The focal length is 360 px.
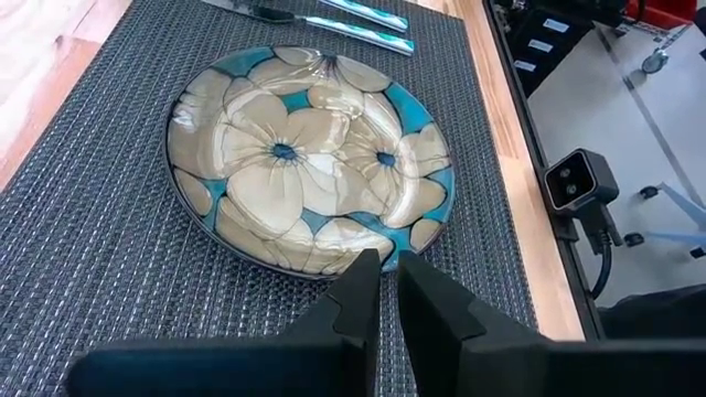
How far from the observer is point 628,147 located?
79.52 inches

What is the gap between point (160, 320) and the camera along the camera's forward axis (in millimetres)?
198

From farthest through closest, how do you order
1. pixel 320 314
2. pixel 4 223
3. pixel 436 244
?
1. pixel 436 244
2. pixel 4 223
3. pixel 320 314

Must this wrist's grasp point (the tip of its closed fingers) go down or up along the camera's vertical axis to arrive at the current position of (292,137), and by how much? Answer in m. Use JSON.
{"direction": "up", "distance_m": 0.072}

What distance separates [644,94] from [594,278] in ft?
9.403

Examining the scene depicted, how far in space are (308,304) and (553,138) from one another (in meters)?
1.994

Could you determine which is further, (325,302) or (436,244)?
(436,244)

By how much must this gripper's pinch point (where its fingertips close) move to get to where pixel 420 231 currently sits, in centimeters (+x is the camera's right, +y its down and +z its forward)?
(3.9, 0.2, 16.0)

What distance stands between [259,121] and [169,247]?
116mm

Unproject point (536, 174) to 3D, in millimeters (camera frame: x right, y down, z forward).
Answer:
(182, -29, 358)

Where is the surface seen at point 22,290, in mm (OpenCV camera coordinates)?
(-178, 46, 188)

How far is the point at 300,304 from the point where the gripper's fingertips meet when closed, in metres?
0.130

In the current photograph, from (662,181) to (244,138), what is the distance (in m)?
2.398

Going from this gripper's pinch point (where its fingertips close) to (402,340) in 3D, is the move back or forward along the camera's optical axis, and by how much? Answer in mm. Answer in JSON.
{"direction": "forward", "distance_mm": 121}

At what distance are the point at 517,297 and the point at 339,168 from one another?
0.563 feet

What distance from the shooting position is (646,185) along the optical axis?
187.2cm

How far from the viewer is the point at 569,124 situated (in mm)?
1976

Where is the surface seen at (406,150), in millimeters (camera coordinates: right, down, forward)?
(43, -45, 305)

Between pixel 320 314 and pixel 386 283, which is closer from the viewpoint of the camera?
pixel 320 314

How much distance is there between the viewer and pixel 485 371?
0.163ft

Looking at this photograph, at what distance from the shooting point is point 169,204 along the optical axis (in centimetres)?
23.4

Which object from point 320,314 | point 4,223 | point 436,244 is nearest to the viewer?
point 320,314

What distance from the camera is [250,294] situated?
21.8cm

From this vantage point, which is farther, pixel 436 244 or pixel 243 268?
pixel 436 244

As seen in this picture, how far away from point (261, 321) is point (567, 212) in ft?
0.883

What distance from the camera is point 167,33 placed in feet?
1.032

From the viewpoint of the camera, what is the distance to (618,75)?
2.464 m
